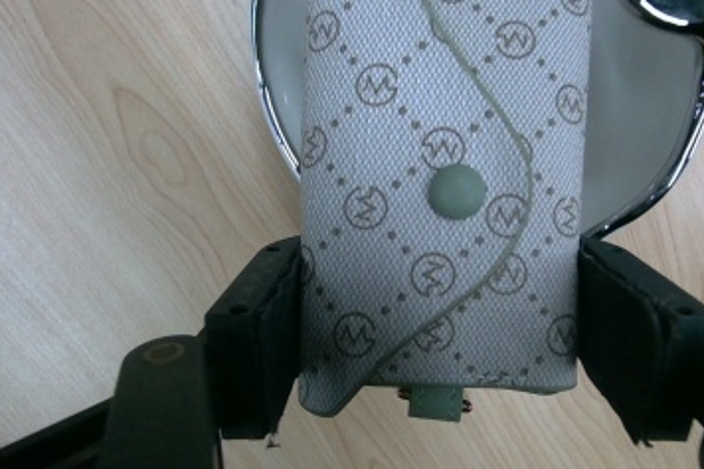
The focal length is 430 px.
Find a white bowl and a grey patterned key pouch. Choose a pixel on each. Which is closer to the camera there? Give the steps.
White bowl: at (663, 109), depth ~ 12.2 cm
Grey patterned key pouch: at (441, 198), depth ~ 7.2 cm
Compare the depths: 7.2 < 12.2
Closer: grey patterned key pouch
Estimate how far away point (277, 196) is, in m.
0.195
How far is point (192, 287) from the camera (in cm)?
19.4
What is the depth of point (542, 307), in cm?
7.6
